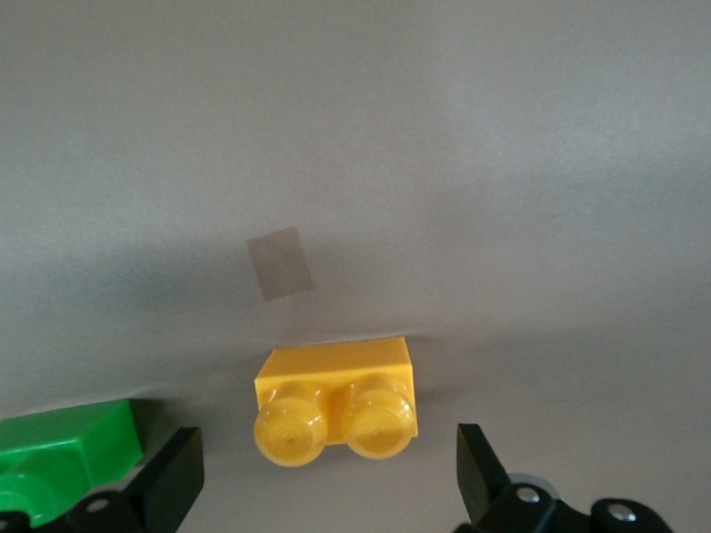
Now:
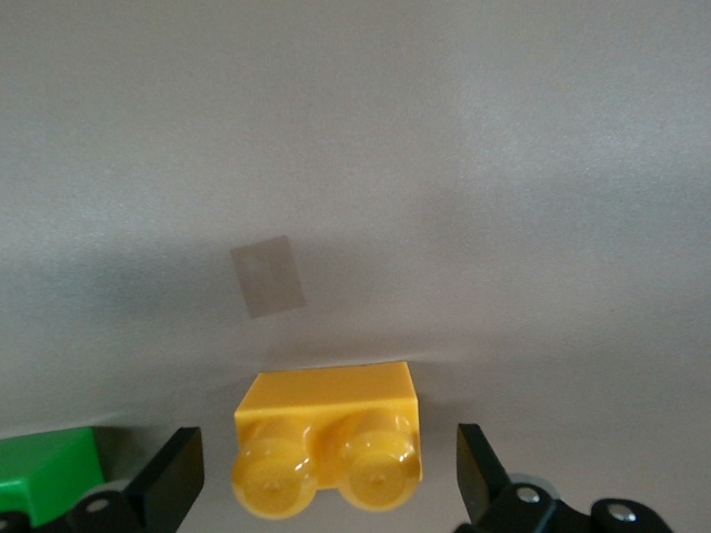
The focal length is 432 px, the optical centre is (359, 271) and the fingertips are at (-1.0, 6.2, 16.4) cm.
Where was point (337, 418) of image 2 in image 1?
[343, 382]
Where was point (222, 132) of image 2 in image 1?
[237, 137]
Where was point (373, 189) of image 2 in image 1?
[371, 184]
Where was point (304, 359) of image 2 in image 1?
[314, 336]
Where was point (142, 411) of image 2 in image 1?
[172, 384]
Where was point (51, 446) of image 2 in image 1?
[96, 415]
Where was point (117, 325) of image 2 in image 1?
[148, 310]
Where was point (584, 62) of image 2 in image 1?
[557, 66]
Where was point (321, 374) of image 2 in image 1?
[329, 349]
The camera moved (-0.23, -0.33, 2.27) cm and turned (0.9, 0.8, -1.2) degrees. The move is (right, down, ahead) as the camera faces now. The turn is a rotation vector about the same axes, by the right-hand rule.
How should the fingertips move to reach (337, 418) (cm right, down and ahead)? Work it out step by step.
Match in image 1: (343, 382)
Lens distortion: small
With the camera's turn undone = (343, 382) rotated by (-0.9, -0.8, 1.2) degrees = (334, 389)
Shift in y = 389 - 418 = -29 px
Pixels from centre = 389 - 271 = 118 px
Depth = (focal length * move down - pixels from centre * move ahead) / shift = (432 * (-0.33) - 118 * 2.27) / (-29) = (-142.56 - 267.86) / (-29) = -410.42 / (-29) = 14.2 cm
Right of the camera = (x - centre x) * depth / focal length = (337 - 359) * 14.2 / 432 = -0.7 cm
Down from the camera = (y - centre y) * depth / focal length = (418 - 271) * 14.2 / 432 = 4.8 cm
Offset = (right, down, depth) - fingertips = (-0.7, 4.8, 14.2) - (-1.0, 6.2, 16.4) = (0.3, -1.4, -2.2) cm
Would the fingertips close on that exact spot? maybe
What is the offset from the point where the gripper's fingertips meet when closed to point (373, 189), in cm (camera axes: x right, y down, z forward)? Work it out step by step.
Match in image 1: (371, 184)
Lens distortion: small
With the camera's turn undone = (371, 184) rotated by (-0.9, -0.8, 1.2) degrees = (367, 191)
Shift in x = 367 - 373 = -6 px, too small to triangulate
Depth ≈ 17.0 cm
Right of the camera = (x - centre x) * depth / focal length = (373 - 359) * 17.0 / 432 = 0.6 cm
Down from the camera = (y - centre y) * depth / focal length = (189 - 271) * 17.0 / 432 = -3.2 cm
Offset = (right, down, depth) - fingertips = (0.6, -3.2, 17.0) - (-1.0, 6.2, 16.4) = (1.6, -9.4, 0.6) cm
Would the fingertips close on that exact spot? no
